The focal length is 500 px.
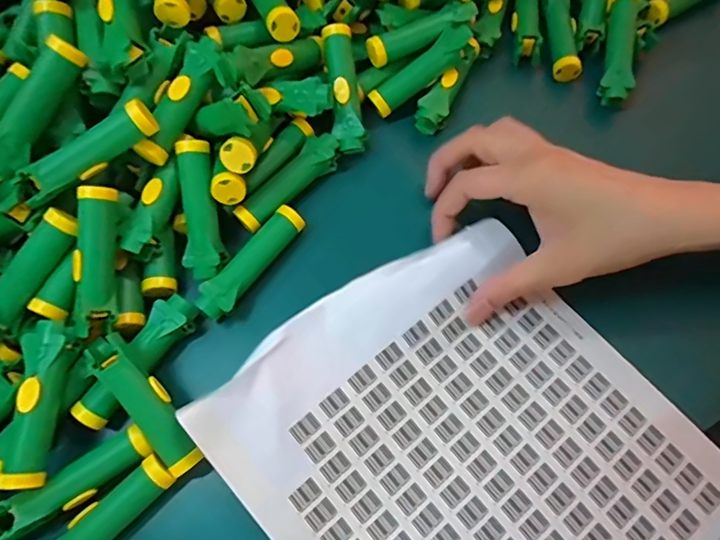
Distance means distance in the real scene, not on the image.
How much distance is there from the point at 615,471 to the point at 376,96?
0.895 feet

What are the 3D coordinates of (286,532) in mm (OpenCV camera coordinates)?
(-36, 132, 254)

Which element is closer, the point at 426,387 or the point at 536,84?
the point at 426,387

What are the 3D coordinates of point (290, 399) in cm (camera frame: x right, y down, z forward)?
(-3.7, 6.9, 26.8)

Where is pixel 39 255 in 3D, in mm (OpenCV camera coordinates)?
(-179, -8, 292)

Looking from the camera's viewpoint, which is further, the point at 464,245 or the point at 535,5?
the point at 535,5

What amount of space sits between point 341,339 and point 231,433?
7.4cm

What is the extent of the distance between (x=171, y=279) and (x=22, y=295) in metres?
0.075

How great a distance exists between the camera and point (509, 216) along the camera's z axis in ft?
0.982

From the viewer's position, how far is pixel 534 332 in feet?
0.964

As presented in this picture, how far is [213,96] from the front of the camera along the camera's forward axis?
0.320 metres

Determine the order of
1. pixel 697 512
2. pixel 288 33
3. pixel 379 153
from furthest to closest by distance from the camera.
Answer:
1. pixel 379 153
2. pixel 288 33
3. pixel 697 512

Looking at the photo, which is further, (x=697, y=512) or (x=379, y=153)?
(x=379, y=153)

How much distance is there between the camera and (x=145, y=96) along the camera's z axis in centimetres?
30.0

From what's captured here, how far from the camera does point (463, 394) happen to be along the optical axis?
283mm

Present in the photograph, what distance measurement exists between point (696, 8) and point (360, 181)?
1.037 feet

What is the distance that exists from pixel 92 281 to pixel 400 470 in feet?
0.642

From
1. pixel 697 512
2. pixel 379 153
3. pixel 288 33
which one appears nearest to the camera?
pixel 697 512

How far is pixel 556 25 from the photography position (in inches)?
14.54

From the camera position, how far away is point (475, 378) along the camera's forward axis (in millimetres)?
286

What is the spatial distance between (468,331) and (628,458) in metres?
0.110

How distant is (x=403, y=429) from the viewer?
10.89 inches

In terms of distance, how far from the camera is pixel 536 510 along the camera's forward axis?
0.260m
